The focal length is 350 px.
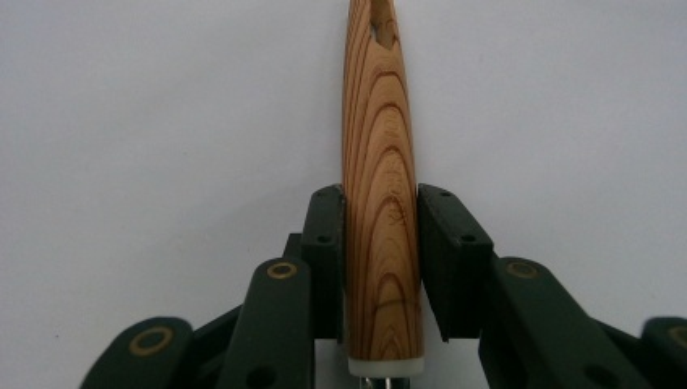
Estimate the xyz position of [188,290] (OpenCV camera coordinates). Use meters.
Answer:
(-0.047, 0.030, 0.107)

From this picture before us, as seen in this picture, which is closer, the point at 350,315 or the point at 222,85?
the point at 350,315

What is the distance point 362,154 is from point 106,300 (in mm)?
90

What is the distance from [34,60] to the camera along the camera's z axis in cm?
12.8

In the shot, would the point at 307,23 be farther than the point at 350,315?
Yes

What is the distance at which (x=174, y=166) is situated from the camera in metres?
0.116

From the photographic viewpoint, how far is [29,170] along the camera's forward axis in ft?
0.385

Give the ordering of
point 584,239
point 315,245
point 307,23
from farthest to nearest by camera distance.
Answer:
1. point 307,23
2. point 584,239
3. point 315,245

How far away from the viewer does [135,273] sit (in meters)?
0.108

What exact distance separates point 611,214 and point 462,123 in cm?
5.4

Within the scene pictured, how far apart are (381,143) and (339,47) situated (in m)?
0.054

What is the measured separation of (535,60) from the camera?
12.3 centimetres

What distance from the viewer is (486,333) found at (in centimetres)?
7.1

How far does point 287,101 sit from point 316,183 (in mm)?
32

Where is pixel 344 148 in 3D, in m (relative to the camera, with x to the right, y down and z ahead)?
(0.001, -0.012, 0.096)

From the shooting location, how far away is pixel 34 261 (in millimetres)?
110

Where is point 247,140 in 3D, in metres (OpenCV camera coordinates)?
(-0.032, -0.018, 0.118)

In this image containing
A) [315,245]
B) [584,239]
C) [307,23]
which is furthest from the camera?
[307,23]

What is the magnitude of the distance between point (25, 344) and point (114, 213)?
0.147 feet

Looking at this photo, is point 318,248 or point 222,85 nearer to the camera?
point 318,248

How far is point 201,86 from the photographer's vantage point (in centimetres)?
12.3

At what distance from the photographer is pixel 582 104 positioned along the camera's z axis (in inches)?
4.68
